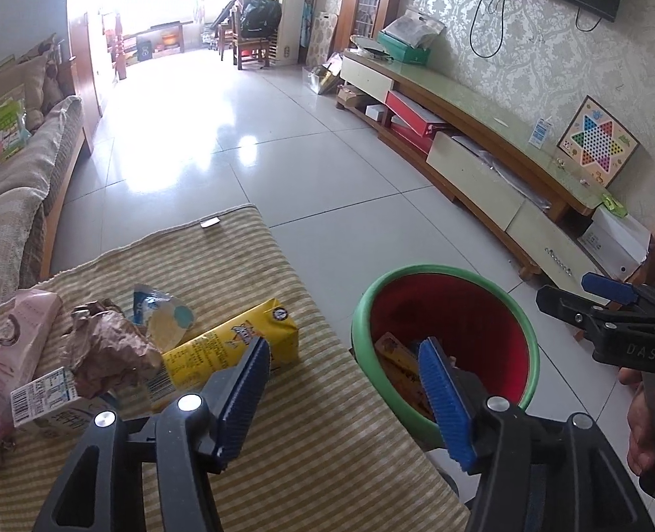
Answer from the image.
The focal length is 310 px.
hey which is further back, pixel (463,226) or pixel (505,139)
pixel (463,226)
At what distance from the camera does pixel (244,65) appear? Use m.
2.390
Estimate the distance between the camera and pixel (506,81). Use m.
1.089
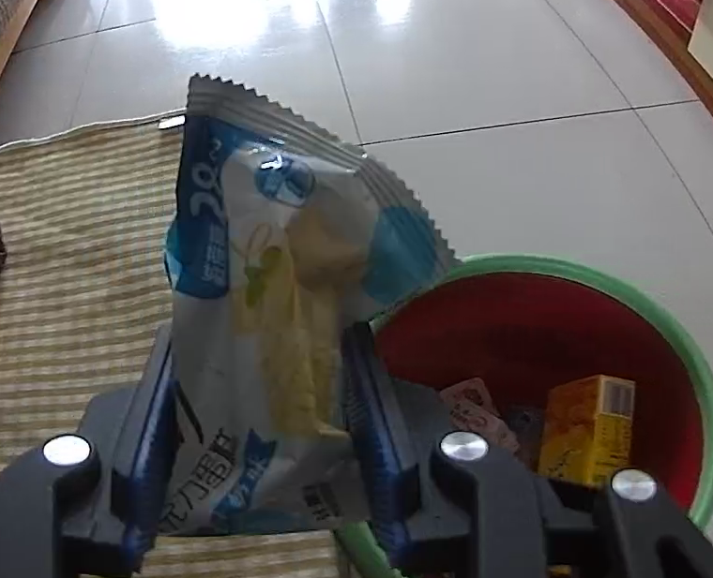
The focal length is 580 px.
hey which is further back, pixel (93,15) or pixel (436,422)
pixel (93,15)
At what distance from the camera does pixel (513,471) appear? Use m.
0.079
Estimate the distance between the camera and pixel (62,5). Use m.
1.413
